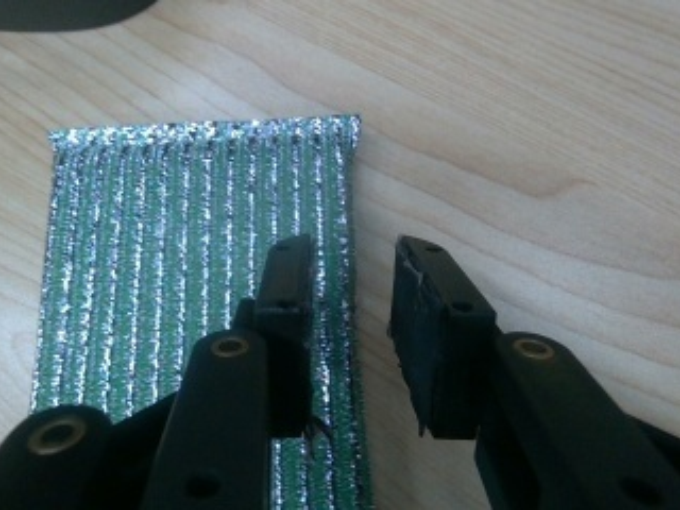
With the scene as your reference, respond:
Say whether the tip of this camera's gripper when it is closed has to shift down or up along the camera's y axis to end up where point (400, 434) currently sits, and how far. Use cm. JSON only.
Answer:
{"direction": "down", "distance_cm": 4.2}

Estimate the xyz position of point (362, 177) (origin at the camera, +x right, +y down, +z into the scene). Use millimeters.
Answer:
(7, -24, 146)

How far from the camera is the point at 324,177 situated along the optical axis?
134 mm

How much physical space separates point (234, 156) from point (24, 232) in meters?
0.071

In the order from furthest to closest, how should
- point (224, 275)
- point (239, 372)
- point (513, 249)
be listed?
point (513, 249) > point (224, 275) > point (239, 372)

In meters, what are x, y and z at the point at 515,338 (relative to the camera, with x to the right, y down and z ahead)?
(0.028, 0.013, 0.075)

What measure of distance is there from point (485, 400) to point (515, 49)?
12.9 cm

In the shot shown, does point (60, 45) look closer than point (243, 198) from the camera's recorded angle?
No

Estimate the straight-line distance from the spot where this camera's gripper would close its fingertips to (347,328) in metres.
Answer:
0.023

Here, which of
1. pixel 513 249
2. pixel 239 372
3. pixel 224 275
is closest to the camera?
pixel 239 372

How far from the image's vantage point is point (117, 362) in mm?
123

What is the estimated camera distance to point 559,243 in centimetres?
14.2

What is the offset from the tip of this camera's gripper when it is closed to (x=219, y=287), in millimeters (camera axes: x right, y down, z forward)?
(-32, 2, 6)

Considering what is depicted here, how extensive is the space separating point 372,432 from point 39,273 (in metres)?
0.110

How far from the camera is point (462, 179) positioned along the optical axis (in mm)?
147

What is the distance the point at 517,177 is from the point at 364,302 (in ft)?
0.206

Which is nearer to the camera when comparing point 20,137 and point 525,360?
point 525,360

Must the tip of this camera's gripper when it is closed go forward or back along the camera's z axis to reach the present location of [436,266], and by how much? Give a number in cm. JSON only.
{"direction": "back", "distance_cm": 2.4}

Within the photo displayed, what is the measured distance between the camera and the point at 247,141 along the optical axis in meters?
0.136

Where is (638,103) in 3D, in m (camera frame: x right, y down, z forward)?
(0.096, -0.049, 0.155)

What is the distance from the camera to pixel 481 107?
0.153 metres

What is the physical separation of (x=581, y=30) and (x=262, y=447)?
17.3cm

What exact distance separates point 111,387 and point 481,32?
160mm

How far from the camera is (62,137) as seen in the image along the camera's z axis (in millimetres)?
141

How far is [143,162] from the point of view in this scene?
140 millimetres

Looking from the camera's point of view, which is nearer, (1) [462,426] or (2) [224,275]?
(1) [462,426]

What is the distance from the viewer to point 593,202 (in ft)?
0.480
